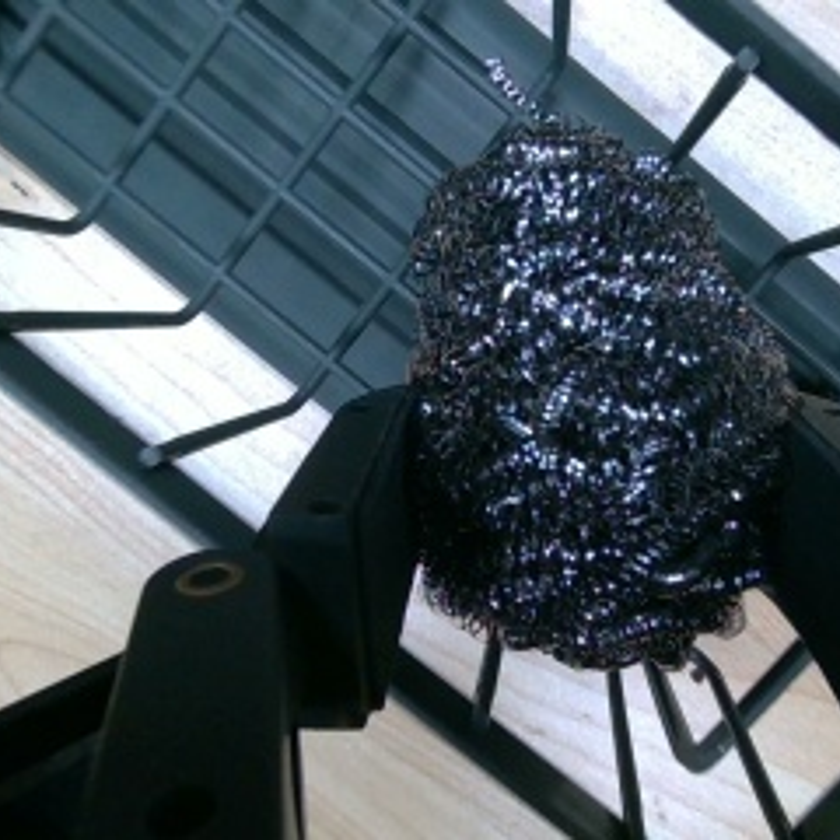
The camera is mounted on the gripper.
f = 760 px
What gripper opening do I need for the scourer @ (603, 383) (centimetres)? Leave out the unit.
4
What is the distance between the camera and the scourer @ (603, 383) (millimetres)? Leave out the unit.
76
